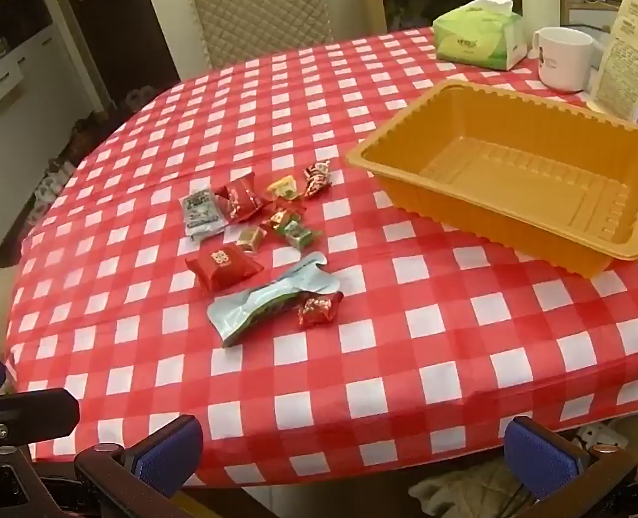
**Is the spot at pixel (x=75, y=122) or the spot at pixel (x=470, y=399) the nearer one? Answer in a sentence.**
The spot at pixel (x=470, y=399) is in front.

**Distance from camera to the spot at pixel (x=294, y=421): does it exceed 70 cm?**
no

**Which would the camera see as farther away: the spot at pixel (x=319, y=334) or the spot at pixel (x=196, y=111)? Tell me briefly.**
The spot at pixel (x=196, y=111), I'd say.

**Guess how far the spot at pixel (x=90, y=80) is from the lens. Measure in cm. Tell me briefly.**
304 cm or so.

